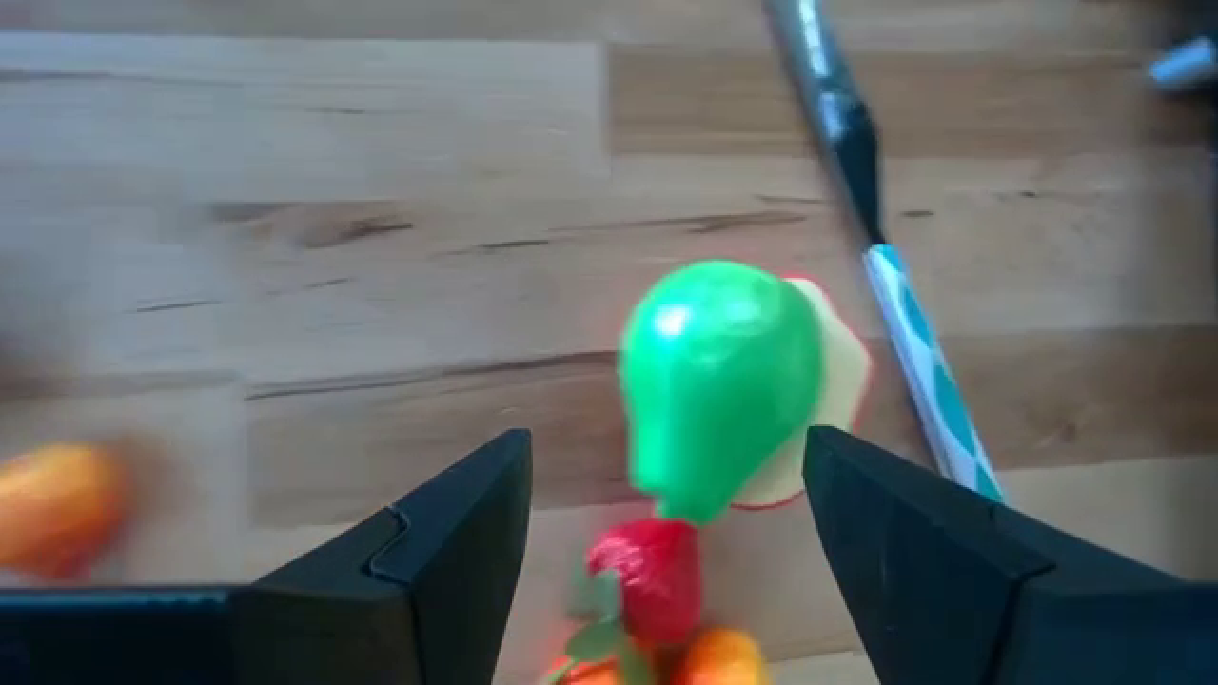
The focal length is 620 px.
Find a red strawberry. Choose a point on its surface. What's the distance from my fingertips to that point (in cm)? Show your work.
Where the fingertips would meet: pixel (680, 447), depth ≈ 10.9 cm
Red strawberry: pixel (644, 550), depth ≈ 15.2 cm
Ahead = object depth − fingertip depth = 15.2 − 10.9 = 4.3 cm
Right of the fingertips ≈ -0.5 cm
Down from the fingertips ≈ 3.3 cm
Distance = √(ahead² + right² + down²) = √(4.3² + (-0.5)² + 3.3²) = 5.4 cm
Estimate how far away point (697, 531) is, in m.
0.162
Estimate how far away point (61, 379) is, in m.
0.154
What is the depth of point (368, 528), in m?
0.068
